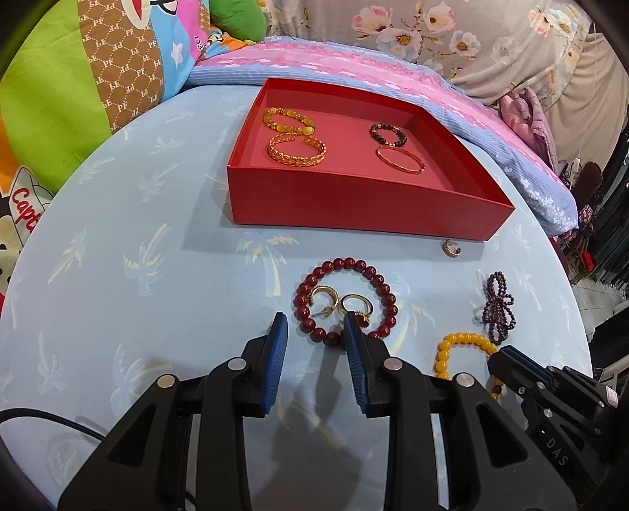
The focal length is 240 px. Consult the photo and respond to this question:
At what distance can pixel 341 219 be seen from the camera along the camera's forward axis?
16.8 cm

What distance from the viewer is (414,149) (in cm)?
29.5

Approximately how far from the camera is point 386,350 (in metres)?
0.088

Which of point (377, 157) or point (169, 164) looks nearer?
point (169, 164)

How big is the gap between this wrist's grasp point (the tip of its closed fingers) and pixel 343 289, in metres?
0.031

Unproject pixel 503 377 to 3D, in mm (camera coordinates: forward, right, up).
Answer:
(112, 130, -84)

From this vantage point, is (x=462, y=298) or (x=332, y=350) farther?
(x=462, y=298)

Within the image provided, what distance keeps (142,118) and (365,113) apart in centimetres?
34.1

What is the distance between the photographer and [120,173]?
0.180 meters

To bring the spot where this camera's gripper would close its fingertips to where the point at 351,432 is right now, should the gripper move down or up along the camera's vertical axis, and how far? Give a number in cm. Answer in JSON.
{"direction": "down", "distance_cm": 5.7}

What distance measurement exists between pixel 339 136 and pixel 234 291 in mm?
228

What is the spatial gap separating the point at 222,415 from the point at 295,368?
6.8 centimetres

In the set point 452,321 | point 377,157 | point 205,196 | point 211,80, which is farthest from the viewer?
point 211,80

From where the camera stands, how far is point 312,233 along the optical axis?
0.571 feet

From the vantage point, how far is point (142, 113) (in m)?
0.260

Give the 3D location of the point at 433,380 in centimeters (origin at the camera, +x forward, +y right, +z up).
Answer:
(7.1, 4.3, -4.5)

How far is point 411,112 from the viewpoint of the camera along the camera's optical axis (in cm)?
31.2

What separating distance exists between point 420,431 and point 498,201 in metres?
0.228

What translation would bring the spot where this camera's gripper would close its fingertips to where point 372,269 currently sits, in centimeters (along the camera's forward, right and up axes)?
(2.7, 3.9, 2.5)

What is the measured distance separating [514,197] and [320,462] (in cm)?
45.0

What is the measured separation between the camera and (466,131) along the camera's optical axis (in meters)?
0.392

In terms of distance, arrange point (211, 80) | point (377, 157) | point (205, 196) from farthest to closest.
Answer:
point (211, 80), point (377, 157), point (205, 196)

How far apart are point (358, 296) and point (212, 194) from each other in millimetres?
139

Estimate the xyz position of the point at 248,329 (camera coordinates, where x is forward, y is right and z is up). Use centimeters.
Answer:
(12.6, -3.7, -4.1)

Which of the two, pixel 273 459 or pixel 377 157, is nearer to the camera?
pixel 273 459

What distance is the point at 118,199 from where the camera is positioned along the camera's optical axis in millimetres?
161

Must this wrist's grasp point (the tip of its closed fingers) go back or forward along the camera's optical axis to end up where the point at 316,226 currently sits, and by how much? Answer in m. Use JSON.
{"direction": "forward", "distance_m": 0.043}
